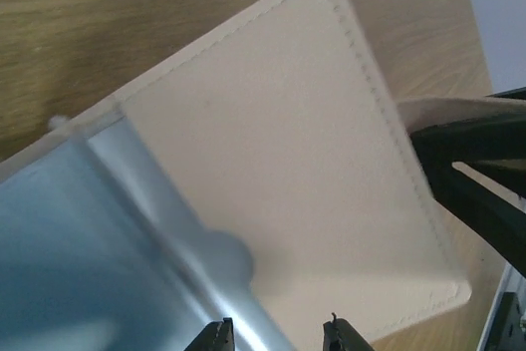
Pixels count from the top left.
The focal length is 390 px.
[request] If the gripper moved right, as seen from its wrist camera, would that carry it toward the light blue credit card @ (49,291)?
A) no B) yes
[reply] A
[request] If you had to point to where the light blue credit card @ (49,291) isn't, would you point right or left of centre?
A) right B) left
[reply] A
